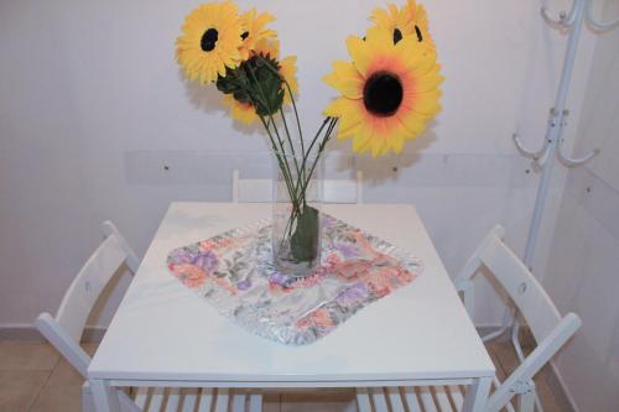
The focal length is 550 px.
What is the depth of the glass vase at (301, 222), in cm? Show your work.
Edge pixels: (279, 161), (279, 271)
Real span ≈ 26.3 cm
Apparent span = 271 - 161 = 110 px
Distance from the camera = focal length · real span / apparent span = 550 · 26.3 / 110 = 131.5 cm
